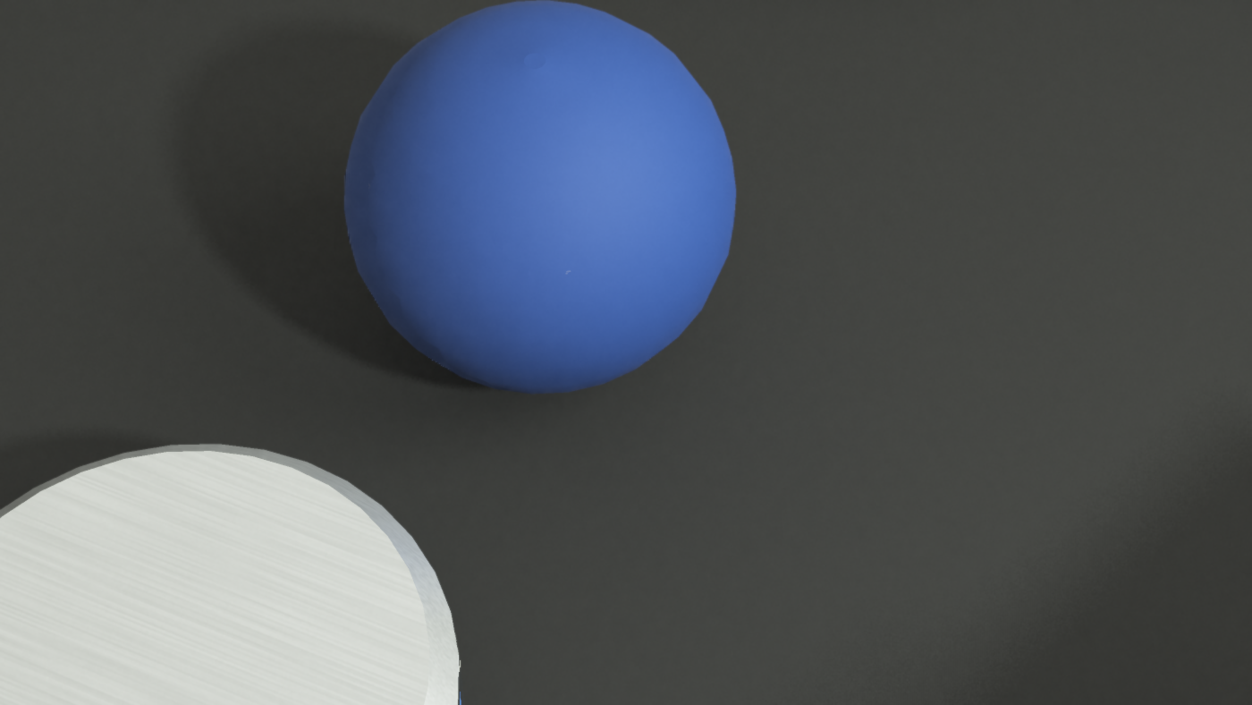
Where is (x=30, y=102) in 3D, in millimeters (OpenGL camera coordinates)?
(-118, 50, -425)

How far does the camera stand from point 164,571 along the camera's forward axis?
12.65 inches

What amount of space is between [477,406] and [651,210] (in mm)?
61

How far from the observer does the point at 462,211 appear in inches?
13.23

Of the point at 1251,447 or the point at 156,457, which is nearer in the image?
the point at 156,457

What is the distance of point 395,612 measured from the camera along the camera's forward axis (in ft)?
1.04

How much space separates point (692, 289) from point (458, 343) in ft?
0.13

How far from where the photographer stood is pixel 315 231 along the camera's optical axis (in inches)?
15.99

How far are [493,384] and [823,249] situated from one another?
78 millimetres

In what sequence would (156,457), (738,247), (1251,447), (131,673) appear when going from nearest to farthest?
(131,673)
(156,457)
(1251,447)
(738,247)

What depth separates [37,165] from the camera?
416 mm

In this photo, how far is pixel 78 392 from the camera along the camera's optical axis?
0.38 meters

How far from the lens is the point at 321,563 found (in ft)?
1.06

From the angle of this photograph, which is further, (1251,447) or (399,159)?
(1251,447)

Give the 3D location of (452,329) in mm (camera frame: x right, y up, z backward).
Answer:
(-28, 4, -347)

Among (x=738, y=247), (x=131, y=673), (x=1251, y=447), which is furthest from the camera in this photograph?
(x=738, y=247)

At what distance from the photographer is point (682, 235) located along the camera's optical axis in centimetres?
34.5

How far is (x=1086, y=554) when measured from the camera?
0.36m

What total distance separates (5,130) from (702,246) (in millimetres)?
154

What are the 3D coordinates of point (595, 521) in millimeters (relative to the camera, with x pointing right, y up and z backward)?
(-5, -29, -368)

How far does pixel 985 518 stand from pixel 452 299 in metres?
0.10

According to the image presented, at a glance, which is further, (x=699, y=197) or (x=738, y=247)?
(x=738, y=247)

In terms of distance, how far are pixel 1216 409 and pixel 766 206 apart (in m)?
0.09
